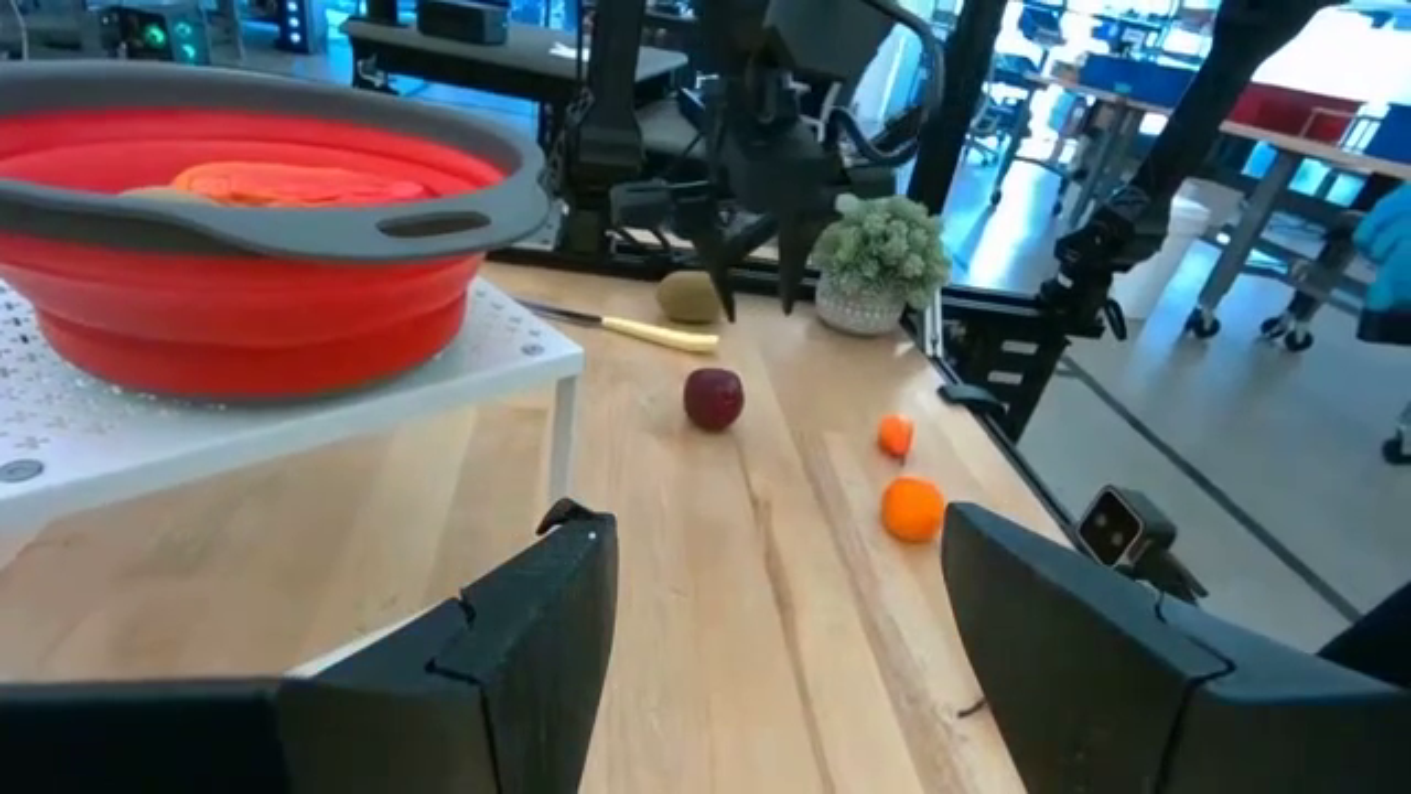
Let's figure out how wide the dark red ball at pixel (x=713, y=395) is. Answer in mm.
44
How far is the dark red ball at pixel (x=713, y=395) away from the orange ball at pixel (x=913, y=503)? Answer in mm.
161
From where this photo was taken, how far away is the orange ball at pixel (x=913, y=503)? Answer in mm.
463
